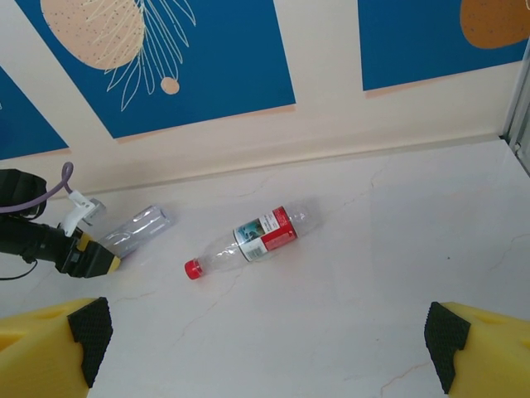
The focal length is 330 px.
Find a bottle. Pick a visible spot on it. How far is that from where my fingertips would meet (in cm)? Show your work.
Where the fingertips would meet: at (268, 315), depth ≈ 9.4 cm
Bottle: at (287, 223), depth ≈ 50.8 cm
Forward = object depth − fingertip depth = 50.8 − 9.4 = 41.4 cm
Right of the fingertips ≈ 3.7 cm
Down from the fingertips ≈ 0.4 cm
Distance = √(forward² + right² + down²) = √(41.4² + 3.7² + 0.4²) = 41.6 cm
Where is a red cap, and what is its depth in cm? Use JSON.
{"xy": [192, 267], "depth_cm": 53.0}
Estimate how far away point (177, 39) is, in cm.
55.2
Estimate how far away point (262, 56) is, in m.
0.56
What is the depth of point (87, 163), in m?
0.79
